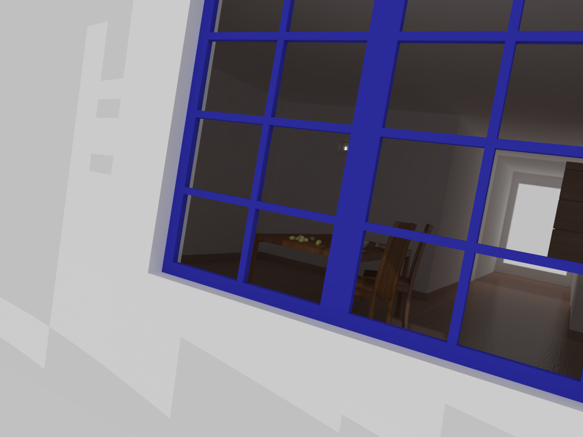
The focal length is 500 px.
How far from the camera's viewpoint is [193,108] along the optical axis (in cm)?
219

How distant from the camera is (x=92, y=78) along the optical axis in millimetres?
2402

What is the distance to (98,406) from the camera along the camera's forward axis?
231 centimetres

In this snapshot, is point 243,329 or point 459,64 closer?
point 243,329

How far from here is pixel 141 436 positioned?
85.6 inches

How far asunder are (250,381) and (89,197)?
3.86 ft

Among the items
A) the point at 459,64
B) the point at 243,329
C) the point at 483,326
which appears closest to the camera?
the point at 243,329

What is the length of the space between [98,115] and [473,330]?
4.51m

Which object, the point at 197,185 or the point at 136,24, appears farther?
the point at 197,185

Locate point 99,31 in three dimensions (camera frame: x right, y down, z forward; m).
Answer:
(-0.91, -0.89, 2.39)

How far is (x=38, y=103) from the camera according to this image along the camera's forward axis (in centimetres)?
260

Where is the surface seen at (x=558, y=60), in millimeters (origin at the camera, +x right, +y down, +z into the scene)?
(2061, -1221, 3901)

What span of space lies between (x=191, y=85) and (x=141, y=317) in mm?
1037

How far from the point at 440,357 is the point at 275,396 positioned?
2.02 feet

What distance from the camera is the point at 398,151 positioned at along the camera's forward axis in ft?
23.0

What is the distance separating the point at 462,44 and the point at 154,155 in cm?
280

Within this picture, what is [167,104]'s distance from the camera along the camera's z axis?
216cm

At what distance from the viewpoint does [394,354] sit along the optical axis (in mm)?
1642

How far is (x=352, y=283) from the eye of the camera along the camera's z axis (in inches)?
71.4

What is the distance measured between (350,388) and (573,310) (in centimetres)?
544

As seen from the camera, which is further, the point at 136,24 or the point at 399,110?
the point at 399,110

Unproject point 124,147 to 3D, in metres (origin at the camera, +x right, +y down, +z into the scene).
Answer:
(-0.76, -0.32, 2.28)

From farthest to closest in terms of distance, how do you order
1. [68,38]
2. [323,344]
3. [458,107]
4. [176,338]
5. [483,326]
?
[458,107]
[483,326]
[68,38]
[176,338]
[323,344]
